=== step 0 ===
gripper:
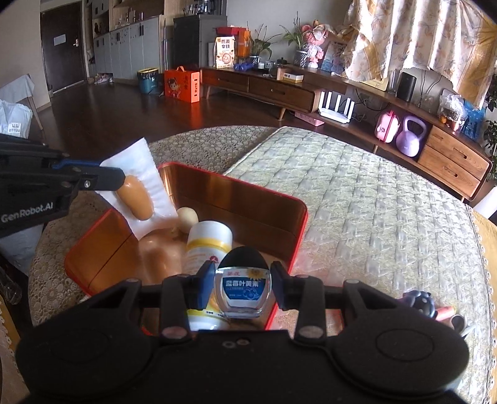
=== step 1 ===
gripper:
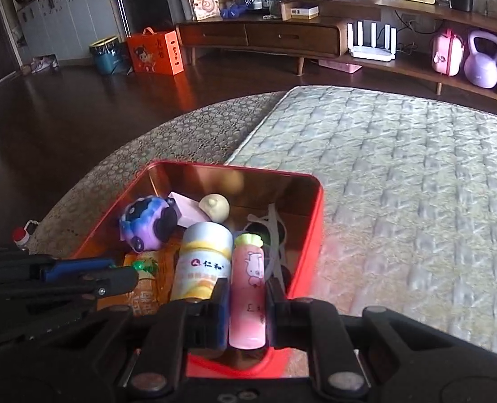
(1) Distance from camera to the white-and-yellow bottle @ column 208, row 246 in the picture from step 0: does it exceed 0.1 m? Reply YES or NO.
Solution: YES
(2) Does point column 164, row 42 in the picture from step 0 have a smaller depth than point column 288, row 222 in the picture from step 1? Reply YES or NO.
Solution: NO
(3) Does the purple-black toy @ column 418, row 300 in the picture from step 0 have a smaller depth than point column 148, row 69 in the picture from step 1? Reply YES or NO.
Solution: YES
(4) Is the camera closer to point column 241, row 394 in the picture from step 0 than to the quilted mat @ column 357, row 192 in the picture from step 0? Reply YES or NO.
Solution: YES
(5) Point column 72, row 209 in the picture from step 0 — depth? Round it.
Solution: 0.30 m
